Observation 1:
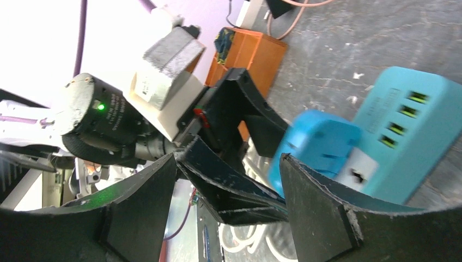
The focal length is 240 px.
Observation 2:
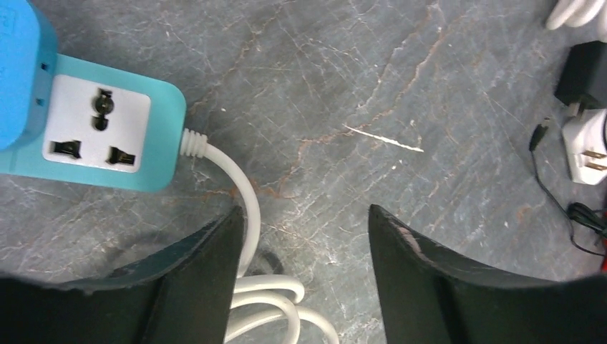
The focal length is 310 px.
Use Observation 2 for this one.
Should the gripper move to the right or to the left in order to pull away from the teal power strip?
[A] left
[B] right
[B]
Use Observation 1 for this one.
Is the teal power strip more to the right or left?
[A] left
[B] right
[B]
